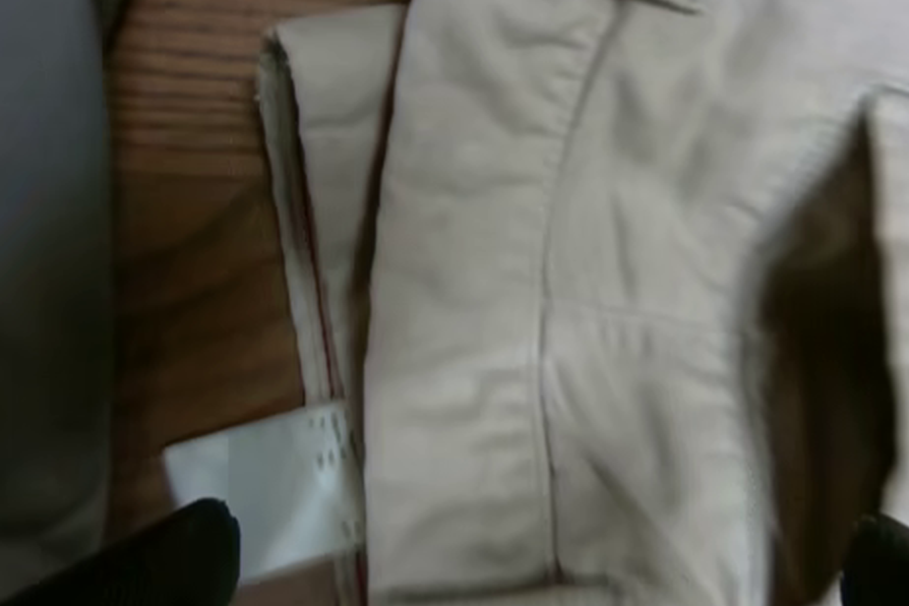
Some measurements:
> Camera view: the small white tag left or right of the gripper?
Left, judging by the image.
> Estimate how much forward motion is left before the fingertips come level with the small white tag. Measure in cm.
5.1 cm or so.
